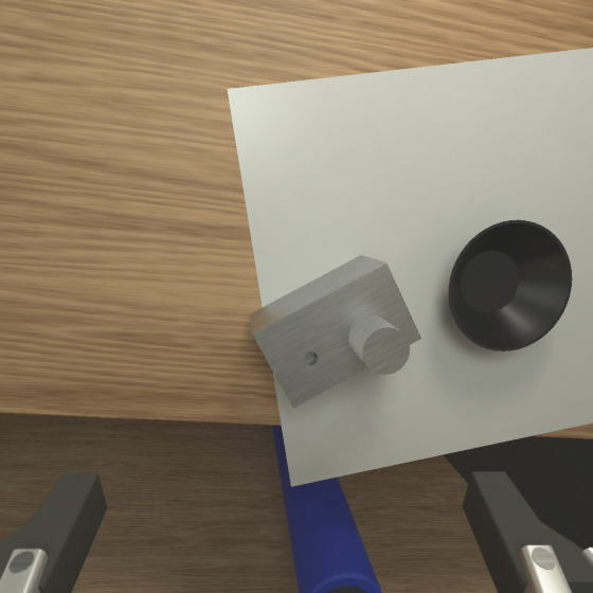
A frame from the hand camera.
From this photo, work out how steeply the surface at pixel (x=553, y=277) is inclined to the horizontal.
approx. 53 deg
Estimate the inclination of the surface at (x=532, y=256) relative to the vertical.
approx. 40 deg
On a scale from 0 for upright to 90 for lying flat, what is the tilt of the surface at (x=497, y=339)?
approx. 36 deg
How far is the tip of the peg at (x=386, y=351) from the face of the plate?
approx. 1.6 inches
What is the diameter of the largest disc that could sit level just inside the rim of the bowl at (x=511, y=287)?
approx. 4.6 inches
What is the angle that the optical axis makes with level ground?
approx. 77 deg
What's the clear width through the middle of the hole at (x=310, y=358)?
approx. 0.5 inches
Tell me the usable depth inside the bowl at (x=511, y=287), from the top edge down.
approx. 1.4 inches
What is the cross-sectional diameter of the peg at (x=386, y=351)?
approx. 1.4 inches
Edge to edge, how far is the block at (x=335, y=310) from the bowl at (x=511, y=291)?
approx. 1.8 inches
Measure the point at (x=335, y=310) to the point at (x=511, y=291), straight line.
approx. 8.3 inches
